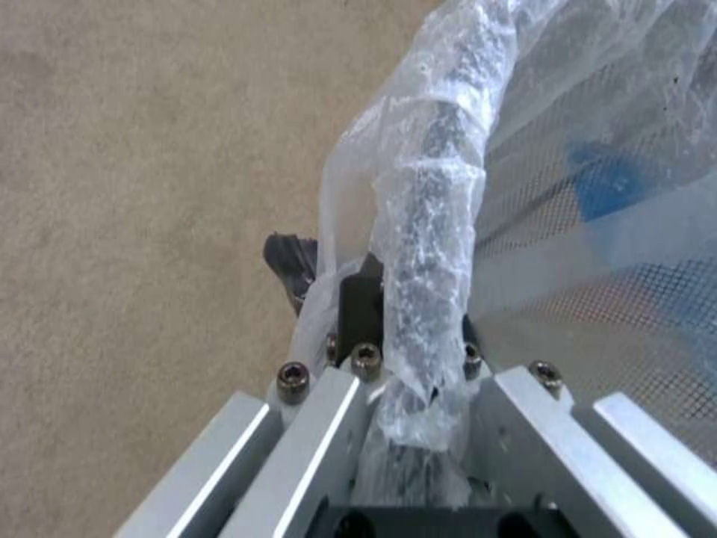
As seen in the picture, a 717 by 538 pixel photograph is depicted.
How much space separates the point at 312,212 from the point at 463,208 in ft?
1.551

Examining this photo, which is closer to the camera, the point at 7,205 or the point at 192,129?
the point at 7,205

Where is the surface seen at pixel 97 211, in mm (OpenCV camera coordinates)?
(-327, -57, 448)

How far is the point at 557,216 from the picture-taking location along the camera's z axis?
218mm

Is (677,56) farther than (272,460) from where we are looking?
Yes

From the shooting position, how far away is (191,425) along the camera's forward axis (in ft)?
1.285

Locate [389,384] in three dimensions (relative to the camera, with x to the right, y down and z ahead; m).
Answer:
(0.007, 0.021, 0.091)

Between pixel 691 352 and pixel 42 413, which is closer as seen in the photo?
pixel 691 352

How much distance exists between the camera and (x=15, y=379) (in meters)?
0.354

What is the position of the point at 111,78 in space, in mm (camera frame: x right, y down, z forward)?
(-368, -215, 533)

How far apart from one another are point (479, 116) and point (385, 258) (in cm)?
3.7

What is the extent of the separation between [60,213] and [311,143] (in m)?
0.344

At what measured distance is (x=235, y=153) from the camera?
0.548 m

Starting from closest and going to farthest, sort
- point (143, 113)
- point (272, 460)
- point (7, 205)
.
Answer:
1. point (272, 460)
2. point (7, 205)
3. point (143, 113)

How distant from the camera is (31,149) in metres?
0.456

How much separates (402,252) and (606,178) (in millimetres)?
172

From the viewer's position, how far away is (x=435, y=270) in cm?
9.0

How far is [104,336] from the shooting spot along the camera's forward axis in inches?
15.53

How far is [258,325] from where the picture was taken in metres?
0.462

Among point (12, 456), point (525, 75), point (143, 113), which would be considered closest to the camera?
point (525, 75)

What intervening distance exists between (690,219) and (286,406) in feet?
0.719

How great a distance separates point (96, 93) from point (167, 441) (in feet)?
1.301

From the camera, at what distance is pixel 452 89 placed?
3.78 inches
